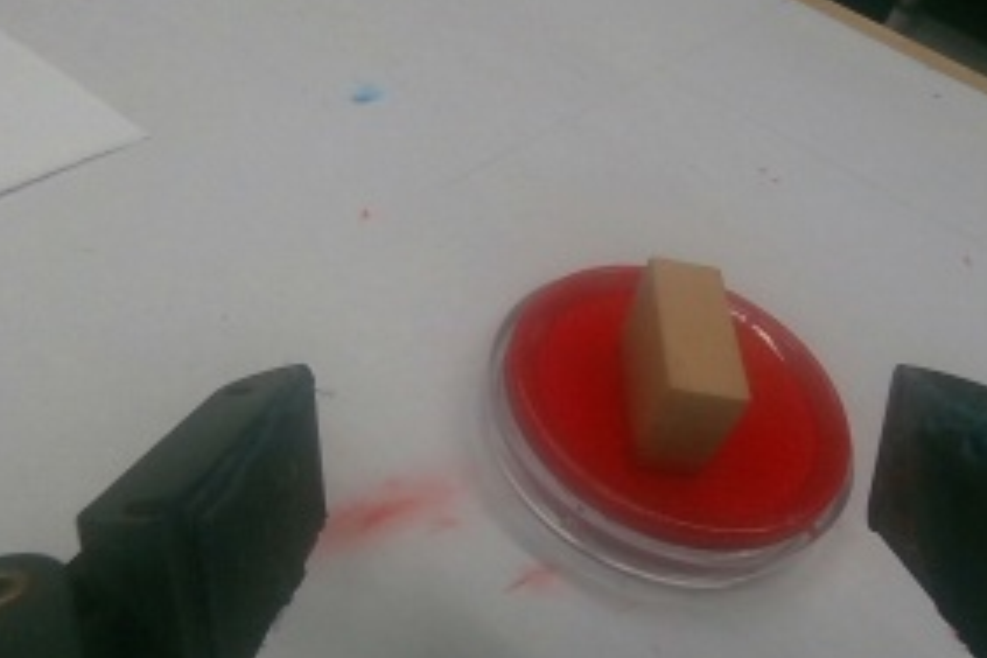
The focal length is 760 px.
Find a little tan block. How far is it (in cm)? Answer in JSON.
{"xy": [687, 365], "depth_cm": 13.2}
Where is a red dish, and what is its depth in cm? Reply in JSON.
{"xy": [568, 404], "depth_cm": 15.1}
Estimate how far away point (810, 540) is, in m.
0.147
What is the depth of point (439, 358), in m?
0.172
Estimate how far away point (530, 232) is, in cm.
21.1
